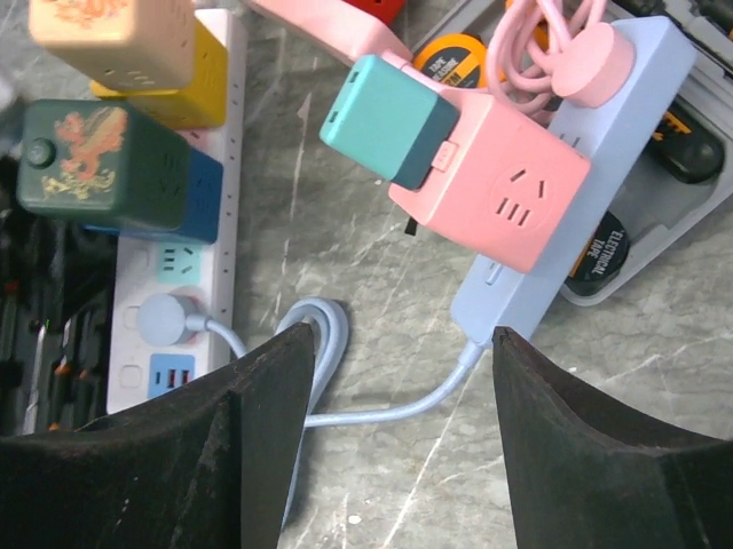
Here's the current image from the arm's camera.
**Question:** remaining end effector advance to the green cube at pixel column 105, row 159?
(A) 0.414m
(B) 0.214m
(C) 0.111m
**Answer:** (C) 0.111m

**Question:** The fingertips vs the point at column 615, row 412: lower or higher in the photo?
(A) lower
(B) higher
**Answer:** (B) higher

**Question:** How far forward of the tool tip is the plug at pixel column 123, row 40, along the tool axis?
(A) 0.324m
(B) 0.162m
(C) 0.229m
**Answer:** (B) 0.162m

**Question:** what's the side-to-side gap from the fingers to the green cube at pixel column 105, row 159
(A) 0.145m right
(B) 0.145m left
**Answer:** (B) 0.145m left

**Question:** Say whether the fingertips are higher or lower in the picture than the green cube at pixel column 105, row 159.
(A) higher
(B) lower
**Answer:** (B) lower

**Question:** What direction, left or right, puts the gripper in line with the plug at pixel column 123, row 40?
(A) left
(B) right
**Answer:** (A) left

